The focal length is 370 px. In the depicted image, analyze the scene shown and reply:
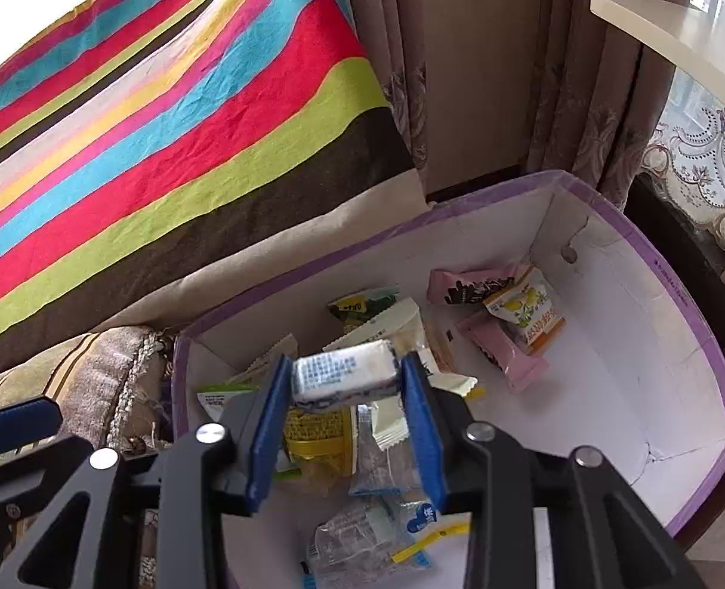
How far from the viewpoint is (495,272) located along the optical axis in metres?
0.295

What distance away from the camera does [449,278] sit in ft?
0.918

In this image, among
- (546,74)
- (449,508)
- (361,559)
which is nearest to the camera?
(449,508)

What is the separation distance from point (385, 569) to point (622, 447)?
211 millimetres

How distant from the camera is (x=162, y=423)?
17.4cm

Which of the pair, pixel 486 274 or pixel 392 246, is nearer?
pixel 392 246

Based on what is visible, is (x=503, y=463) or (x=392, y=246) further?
(x=392, y=246)

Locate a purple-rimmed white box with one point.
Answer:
[707,358]

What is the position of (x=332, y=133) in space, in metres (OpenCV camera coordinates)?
(-0.018, -0.101, 0.214)

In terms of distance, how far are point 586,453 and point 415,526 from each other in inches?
6.94

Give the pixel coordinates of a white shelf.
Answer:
(707, 54)

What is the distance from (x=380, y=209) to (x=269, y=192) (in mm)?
73

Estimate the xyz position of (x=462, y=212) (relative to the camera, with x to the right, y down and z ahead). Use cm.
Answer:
(6.8, -5.5, 23.9)

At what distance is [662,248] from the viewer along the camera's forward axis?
2.592 feet

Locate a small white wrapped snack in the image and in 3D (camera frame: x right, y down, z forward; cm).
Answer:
[343,373], at (-0.6, 2.4, 10.8)

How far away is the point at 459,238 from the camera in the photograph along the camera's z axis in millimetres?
261

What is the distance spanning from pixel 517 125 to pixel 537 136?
2.38 inches

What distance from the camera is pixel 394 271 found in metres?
0.263

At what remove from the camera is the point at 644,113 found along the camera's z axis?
443 millimetres

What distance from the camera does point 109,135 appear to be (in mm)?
303
